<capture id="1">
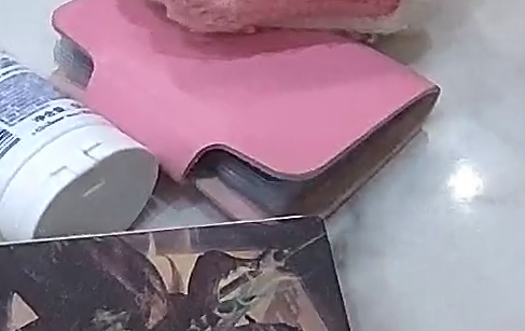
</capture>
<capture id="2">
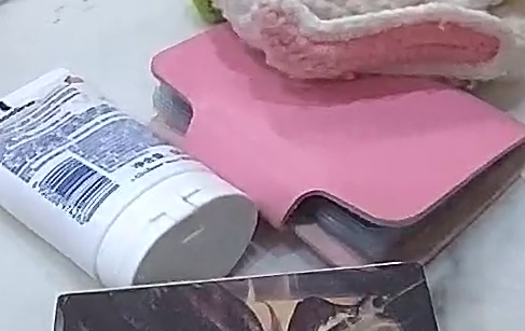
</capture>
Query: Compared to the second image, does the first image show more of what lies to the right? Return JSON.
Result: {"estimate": "yes"}
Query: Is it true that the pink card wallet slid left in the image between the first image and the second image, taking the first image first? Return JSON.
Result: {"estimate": "no"}
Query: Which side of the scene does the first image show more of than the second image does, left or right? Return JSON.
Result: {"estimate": "right"}
